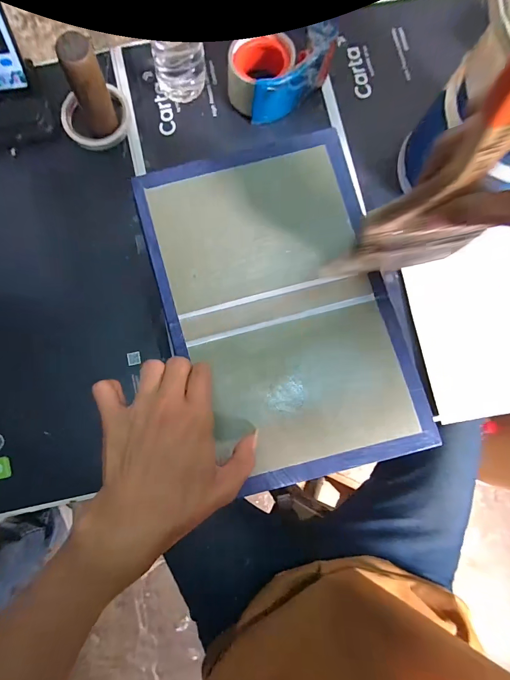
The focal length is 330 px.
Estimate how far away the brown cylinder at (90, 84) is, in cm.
42.5
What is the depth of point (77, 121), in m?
0.470
